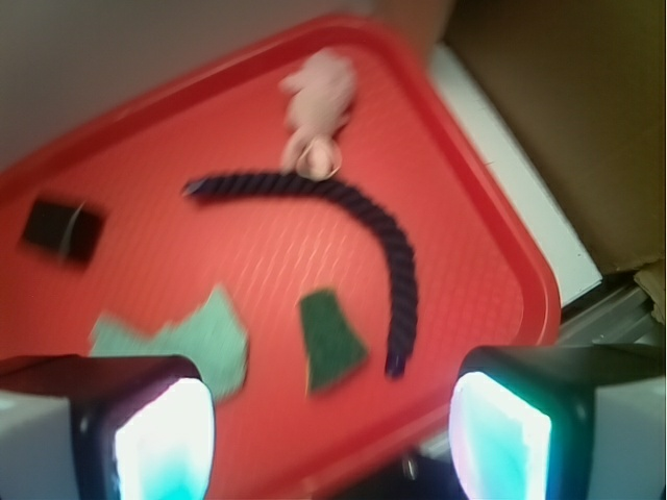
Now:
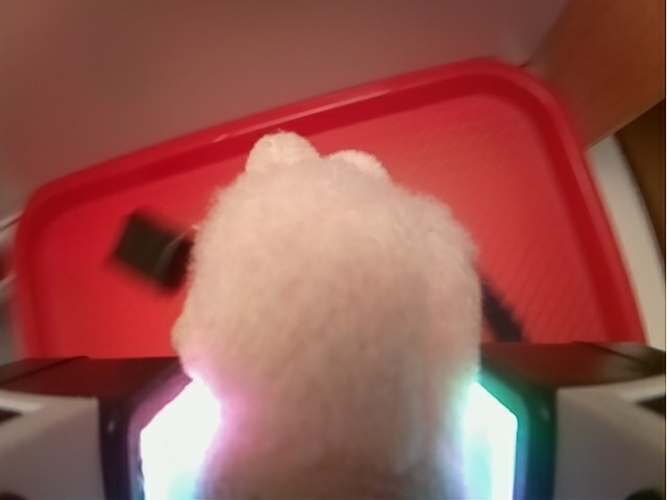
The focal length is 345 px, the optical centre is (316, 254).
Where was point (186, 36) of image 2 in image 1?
[60, 30]
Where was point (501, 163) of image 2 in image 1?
[362, 98]
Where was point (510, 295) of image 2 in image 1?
[389, 204]
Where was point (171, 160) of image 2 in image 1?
[71, 151]
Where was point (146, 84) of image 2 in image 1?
[35, 80]
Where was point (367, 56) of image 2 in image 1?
[224, 28]
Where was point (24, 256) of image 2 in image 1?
out of view
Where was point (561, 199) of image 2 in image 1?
[418, 117]
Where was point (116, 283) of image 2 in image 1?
[32, 273]
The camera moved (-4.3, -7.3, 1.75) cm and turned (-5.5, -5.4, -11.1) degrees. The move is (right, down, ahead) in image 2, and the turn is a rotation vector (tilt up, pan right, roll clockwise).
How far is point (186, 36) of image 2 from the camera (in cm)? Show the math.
In image 1: (60, 30)
Lens distortion: too large to triangulate
Depth ≈ 17.8 cm
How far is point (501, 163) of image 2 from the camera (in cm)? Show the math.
In image 1: (362, 98)
Lens distortion: small
With the camera's turn undone = (362, 98) rotated by (5.5, 5.4, 11.1) degrees = (433, 68)
Disparity in y = 68 - 163 = -95 px
Pixels from centre = 68 - 254 = -186 px
Depth = (focal length × move down - pixels from centre × move ahead) / disparity = (345 × (-7.3) - (-186) × 1.75) / (-95) = (-2518.5 - (-325.5)) / (-95) = -2193 / (-95) = 23.1 cm
